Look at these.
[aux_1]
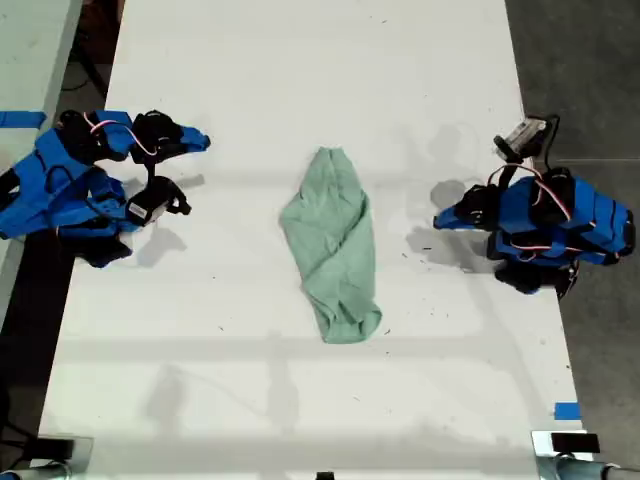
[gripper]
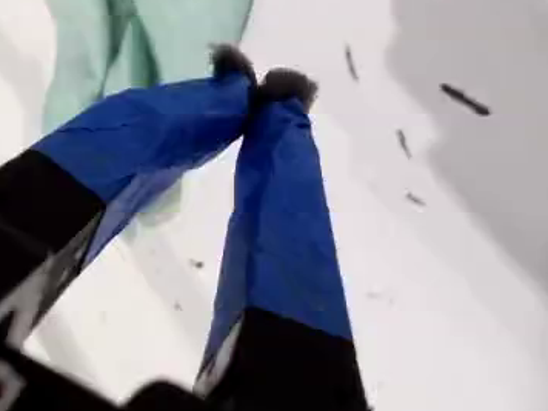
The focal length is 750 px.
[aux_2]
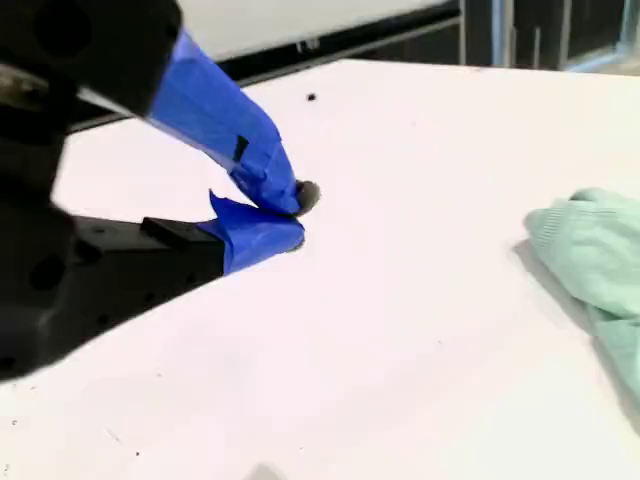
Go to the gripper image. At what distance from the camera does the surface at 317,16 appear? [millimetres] 240
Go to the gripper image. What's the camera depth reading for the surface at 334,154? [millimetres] 247
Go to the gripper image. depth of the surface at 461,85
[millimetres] 206
